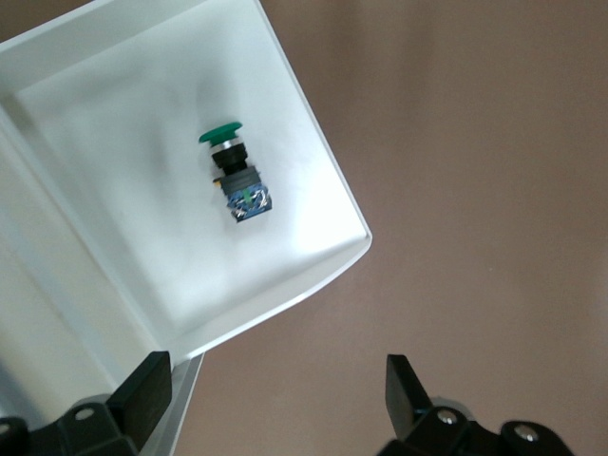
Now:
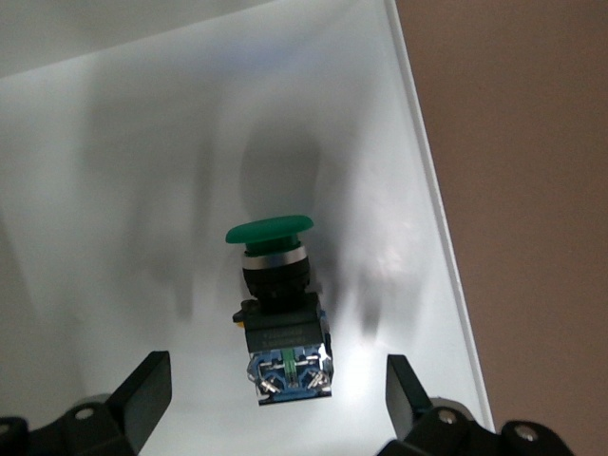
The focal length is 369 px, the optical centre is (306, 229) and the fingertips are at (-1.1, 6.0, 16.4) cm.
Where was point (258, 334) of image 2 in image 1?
[228, 185]
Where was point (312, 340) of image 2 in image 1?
[256, 181]
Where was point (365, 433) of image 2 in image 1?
[297, 224]
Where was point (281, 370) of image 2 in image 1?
[244, 202]
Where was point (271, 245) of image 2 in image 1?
[222, 139]
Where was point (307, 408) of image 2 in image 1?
[261, 218]
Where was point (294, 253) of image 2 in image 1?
[236, 139]
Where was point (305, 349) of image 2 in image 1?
[253, 187]
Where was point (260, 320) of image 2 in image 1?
[227, 178]
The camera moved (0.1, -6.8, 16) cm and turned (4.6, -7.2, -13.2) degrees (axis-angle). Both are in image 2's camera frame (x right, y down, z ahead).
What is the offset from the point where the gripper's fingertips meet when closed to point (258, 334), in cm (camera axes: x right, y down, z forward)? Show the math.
In image 1: (228, 185)
Lens distortion: small
Without the rotation = (228, 185) rotated by (-4.6, 7.2, 13.2) degrees = (284, 204)
Disparity in y = 204 - 334 = -130 px
Pixels from centre = 204 - 229 = -25 px
Depth = (focal length * move down - pixels from centre * move ahead) / disparity = (369 * (-6.8) - (-25) * 16) / (-130) = (-2509.2 - (-400)) / (-130) = -2109.2 / (-130) = 16.2 cm
Right of the camera = (x - centre x) * depth / focal length = (258 - 306) * 16.2 / 369 = -2.1 cm
Down from the camera = (y - centre y) * depth / focal length = (334 - 229) * 16.2 / 369 = 4.6 cm
Offset = (right, down, depth) - fingertips = (-2.1, 4.6, 16.2) - (-1.1, 6.0, 16.4) = (-1.0, -1.4, -0.2) cm
Between the fingers? maybe
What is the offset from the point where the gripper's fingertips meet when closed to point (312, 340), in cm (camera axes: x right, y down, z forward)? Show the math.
In image 1: (256, 181)
Lens distortion: small
Without the rotation = (256, 181) rotated by (-4.6, 7.2, 13.2) degrees = (311, 206)
Disparity in y = 206 - 340 = -134 px
Pixels from centre = 206 - 229 = -23 px
Depth = (focal length * move down - pixels from centre * move ahead) / disparity = (369 * (-6.8) - (-23) * 16) / (-134) = (-2509.2 - (-368)) / (-134) = -2141.2 / (-134) = 16.0 cm
Right of the camera = (x - centre x) * depth / focal length = (312 - 306) * 16.0 / 369 = 0.3 cm
Down from the camera = (y - centre y) * depth / focal length = (340 - 229) * 16.0 / 369 = 4.8 cm
Offset = (right, down, depth) - fingertips = (0.3, 4.8, 16.0) - (-1.1, 6.0, 16.4) = (1.4, -1.2, -0.4) cm
Between the fingers? maybe
